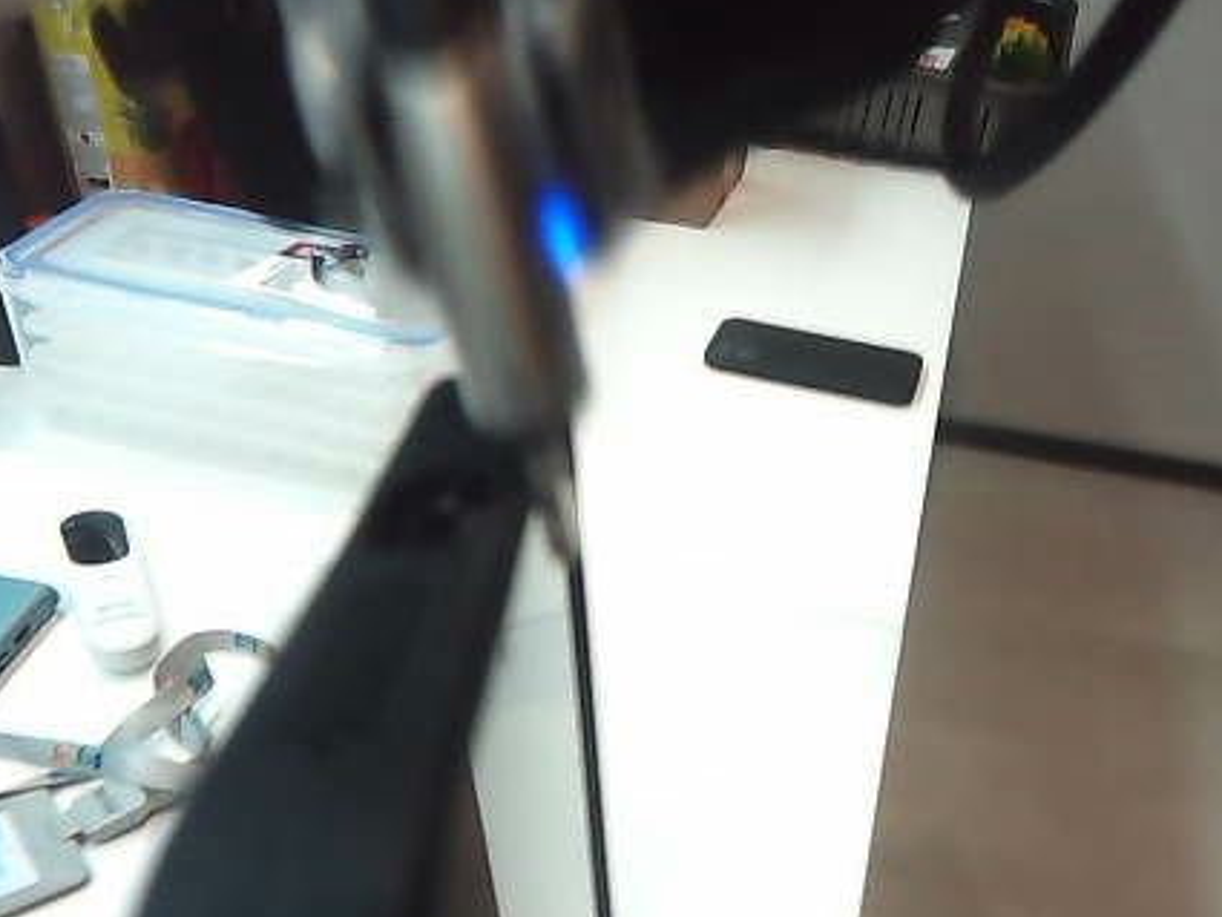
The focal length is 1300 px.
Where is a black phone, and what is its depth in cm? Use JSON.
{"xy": [751, 349], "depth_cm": 103.1}
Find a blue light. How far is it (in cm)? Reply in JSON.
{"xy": [559, 211], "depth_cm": 7.7}
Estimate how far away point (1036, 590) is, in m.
2.135
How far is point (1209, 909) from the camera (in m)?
1.620
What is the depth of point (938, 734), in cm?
183.3
